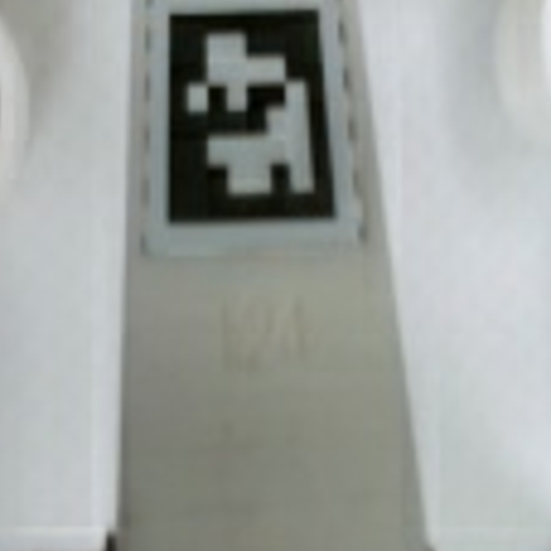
3D dist the spot at x=108, y=466 to the spot at x=485, y=186	12 cm.
distance from camera to the spot at x=108, y=466	21 cm.
the spot at x=84, y=437 depth	20 cm.
the spot at x=538, y=543 z-depth	23 cm.
the spot at x=84, y=16 distance from lens	20 cm.
the spot at x=485, y=186 depth from viewpoint	22 cm.
